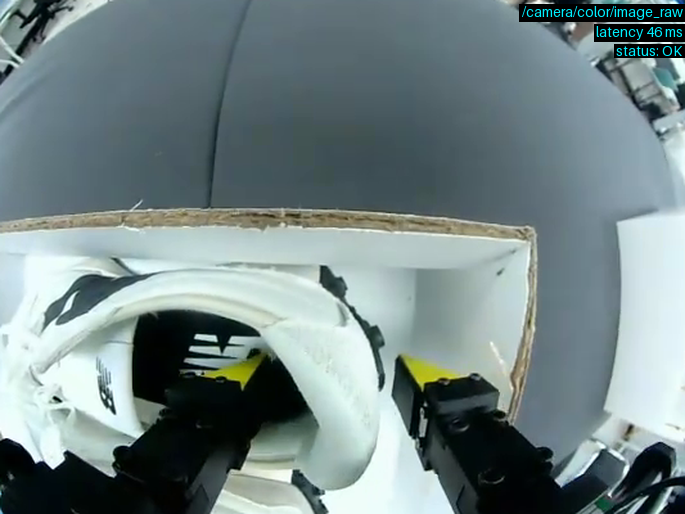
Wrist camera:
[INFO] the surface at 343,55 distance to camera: 6.9in
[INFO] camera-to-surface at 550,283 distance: 7.8in
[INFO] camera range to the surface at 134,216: 2.4in
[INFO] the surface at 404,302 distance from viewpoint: 6.8in
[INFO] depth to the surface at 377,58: 7.0in
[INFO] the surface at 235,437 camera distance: 2.6in
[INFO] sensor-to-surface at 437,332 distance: 5.5in
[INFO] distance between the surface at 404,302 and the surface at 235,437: 5.2in
